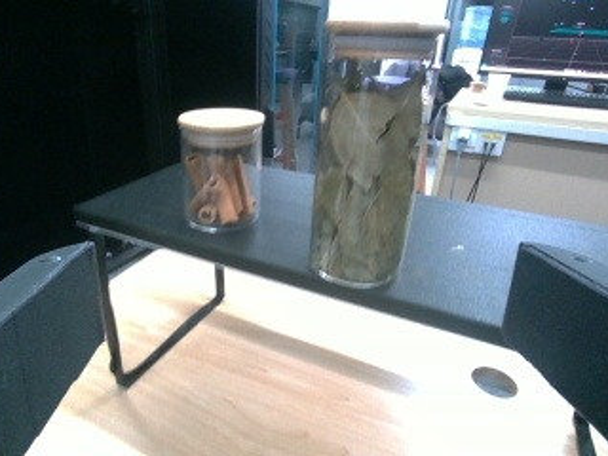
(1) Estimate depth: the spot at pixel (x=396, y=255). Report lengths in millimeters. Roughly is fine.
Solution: The spot at pixel (x=396, y=255) sits about 267 mm away.
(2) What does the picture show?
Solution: It shows a short jar of brown sticks and a tall jar of dried leaves on a black stand, seen between two dark gripper fingers.
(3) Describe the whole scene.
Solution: Two clear jars with wooden lids stand on a low black stand on a light wooden table. The shorter jar holds brown rolled sticks that look like cinnamon, and the taller one holds dried green leaves. Dark gripper fingers show at both sides, and a desk with a monitor and keyboard is in the background.
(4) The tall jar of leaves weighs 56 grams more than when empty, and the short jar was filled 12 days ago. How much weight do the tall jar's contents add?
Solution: 56 grams
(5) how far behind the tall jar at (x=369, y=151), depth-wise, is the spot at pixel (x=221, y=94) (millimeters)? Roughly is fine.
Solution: Approximately 1142 mm.
